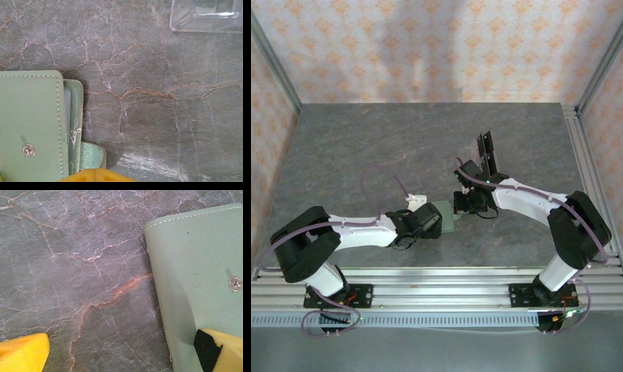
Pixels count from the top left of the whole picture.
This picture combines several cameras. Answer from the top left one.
<question>How much do the fingers need to go left or right to get in line with the sage-green card holder at (22, 135), in inches? Answer in JSON. Positive means right.</question>
<answer>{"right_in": -1.9}</answer>
<question>How far ahead of your fingertips is the sage-green card holder at (22, 135), counting only the way the gripper faces, in inches? Answer in JSON.</question>
<answer>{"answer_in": 1.5}</answer>
